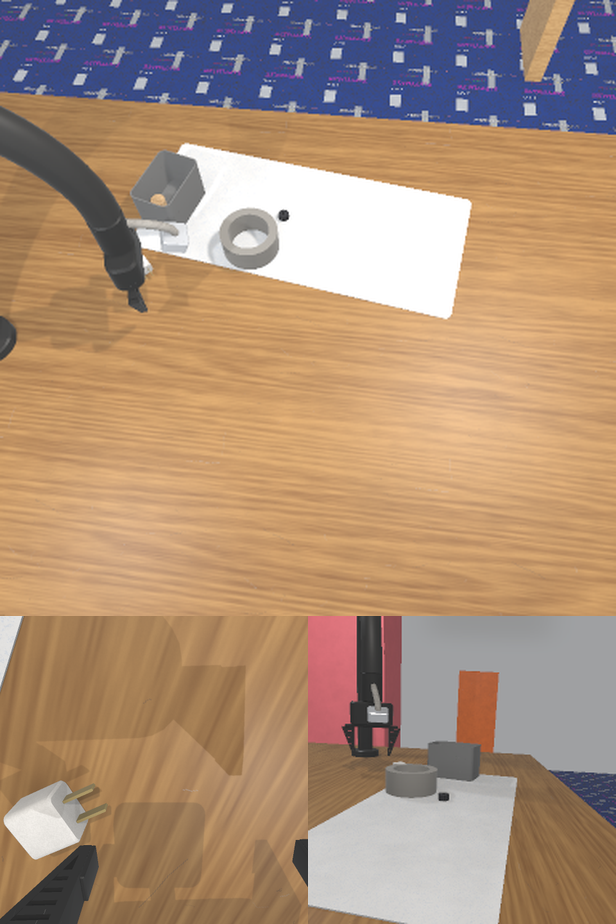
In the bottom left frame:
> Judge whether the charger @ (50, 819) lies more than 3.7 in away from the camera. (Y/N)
Y.
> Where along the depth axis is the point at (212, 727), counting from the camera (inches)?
Estimated at 5.7 in.
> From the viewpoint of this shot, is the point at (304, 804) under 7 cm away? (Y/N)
N.
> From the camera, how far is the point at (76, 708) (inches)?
It's roughly 5.6 in from the lens.
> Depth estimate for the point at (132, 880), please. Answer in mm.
The camera is 184 mm from the point at (132, 880).
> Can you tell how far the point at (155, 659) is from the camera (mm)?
I'd estimate 132 mm.
